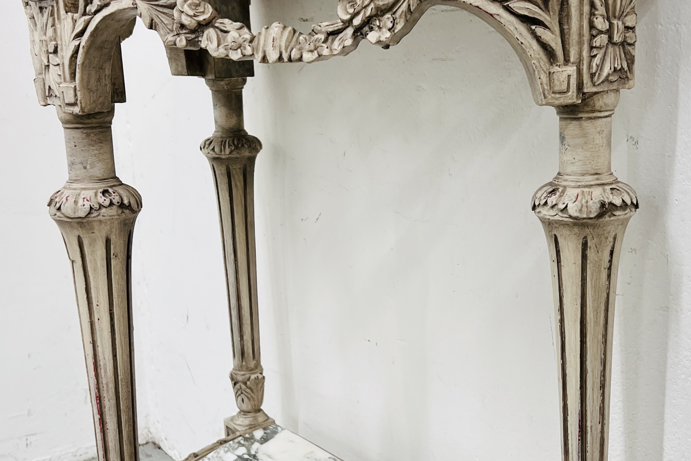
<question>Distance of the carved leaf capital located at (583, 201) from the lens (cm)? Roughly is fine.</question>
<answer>Depth: 94 cm.</answer>
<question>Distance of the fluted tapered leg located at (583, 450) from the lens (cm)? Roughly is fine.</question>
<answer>Depth: 99 cm.</answer>
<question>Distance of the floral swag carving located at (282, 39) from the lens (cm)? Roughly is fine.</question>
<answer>Depth: 89 cm.</answer>
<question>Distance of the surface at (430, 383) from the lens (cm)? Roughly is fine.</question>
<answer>Depth: 132 cm.</answer>
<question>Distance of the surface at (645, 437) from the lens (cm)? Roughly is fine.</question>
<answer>Depth: 107 cm.</answer>
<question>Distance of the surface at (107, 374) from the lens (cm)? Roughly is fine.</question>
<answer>Depth: 111 cm.</answer>
